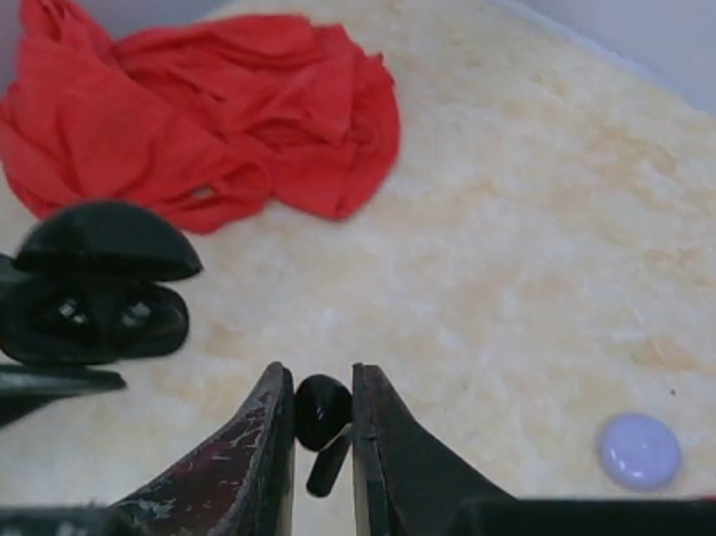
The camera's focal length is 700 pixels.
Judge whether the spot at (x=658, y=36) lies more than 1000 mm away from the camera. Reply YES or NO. NO
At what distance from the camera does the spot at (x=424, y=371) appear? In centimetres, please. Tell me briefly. From where the picture was taken, the spot at (x=424, y=371) is about 49.1 cm away.
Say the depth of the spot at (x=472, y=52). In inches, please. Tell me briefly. The estimated depth of the spot at (x=472, y=52) from the camera is 27.5 in.
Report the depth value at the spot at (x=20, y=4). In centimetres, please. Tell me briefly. Relative to the camera, the spot at (x=20, y=4) sits at a depth of 63.4 cm.
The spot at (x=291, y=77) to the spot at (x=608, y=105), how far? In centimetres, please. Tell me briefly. The distance from the spot at (x=291, y=77) to the spot at (x=608, y=105) is 29.3 cm.
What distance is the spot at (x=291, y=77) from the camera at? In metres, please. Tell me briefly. The spot at (x=291, y=77) sits 0.649 m from the camera.
